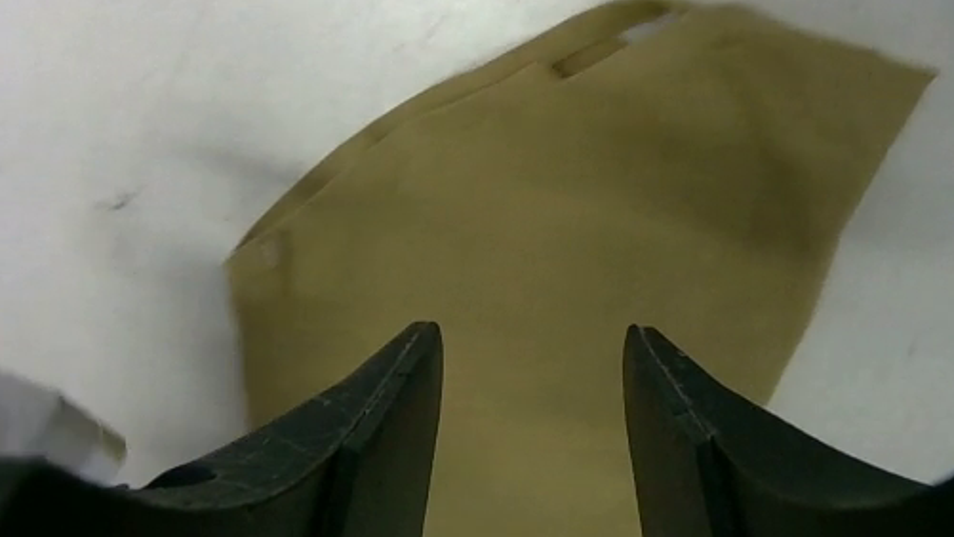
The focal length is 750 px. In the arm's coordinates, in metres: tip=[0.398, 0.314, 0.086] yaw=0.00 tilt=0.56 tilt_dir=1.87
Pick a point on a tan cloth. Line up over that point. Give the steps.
Tan cloth: at (576, 258)
Where the gripper would land: (570, 212)
Offset right in the image ≈ 0.002 m
Offset up in the image ≈ -0.015 m
Image right, in the arm's axes = (cos(yaw), sin(yaw)) = (cos(0.00), sin(0.00)) = (1.000, 0.000)
Image up, in the arm's axes = (-sin(yaw), cos(yaw)) = (0.000, 1.000)
Move = offset right × image right + offset up × image up = 0.002 × (1.000, 0.000) + (-0.015) × (0.000, 1.000) = (0.002, -0.015) m
New position = tip + move = (0.398, 0.314) + (0.002, -0.015) = (0.400, 0.299) m
Length of the move = √(0.002² + (-0.015)²) = 0.015 m
Lined up to begin with (within 0.02 m)? 0.015 < 0.02, so yes
